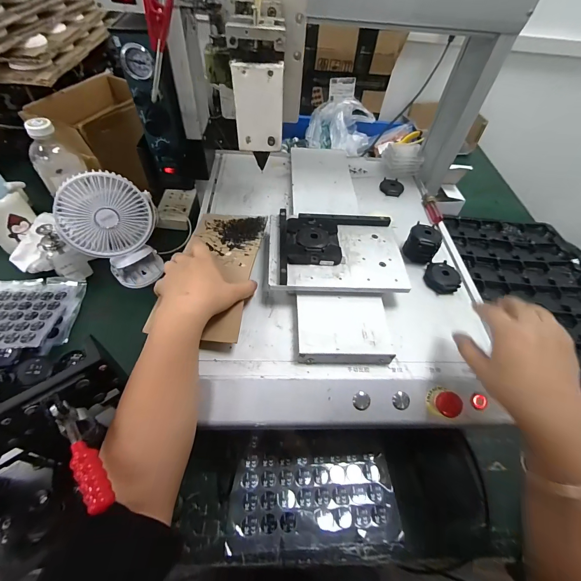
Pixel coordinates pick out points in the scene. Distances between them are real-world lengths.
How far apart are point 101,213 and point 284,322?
38.4 cm

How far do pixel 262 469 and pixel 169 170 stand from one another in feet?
1.786

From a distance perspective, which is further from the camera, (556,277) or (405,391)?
(556,277)

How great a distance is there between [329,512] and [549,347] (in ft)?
1.113

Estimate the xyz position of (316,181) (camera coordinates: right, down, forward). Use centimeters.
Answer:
(5.0, -21.4, 58.8)

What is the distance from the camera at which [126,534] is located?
1.350 ft

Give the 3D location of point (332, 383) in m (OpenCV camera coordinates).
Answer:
(0.052, 0.115, 0.372)

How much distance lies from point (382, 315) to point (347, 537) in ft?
0.972

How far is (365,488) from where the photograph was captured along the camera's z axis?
1.405ft

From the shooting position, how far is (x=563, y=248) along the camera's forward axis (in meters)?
0.724

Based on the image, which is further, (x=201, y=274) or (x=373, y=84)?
(x=373, y=84)

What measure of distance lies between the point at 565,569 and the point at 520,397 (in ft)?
0.548

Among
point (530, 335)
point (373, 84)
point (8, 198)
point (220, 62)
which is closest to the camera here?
point (530, 335)

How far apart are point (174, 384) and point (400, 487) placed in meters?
0.358

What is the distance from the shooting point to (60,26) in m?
0.661

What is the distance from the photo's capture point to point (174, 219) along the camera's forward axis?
718 millimetres

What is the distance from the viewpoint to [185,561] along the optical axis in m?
0.374

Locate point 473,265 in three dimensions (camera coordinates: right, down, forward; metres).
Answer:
(0.429, -0.060, 0.706)

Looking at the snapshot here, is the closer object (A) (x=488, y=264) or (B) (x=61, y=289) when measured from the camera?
(B) (x=61, y=289)

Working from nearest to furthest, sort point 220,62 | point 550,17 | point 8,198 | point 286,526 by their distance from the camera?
1. point 220,62
2. point 286,526
3. point 8,198
4. point 550,17

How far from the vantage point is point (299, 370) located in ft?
1.230

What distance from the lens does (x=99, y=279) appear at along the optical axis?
0.598 metres

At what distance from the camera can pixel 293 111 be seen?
428mm
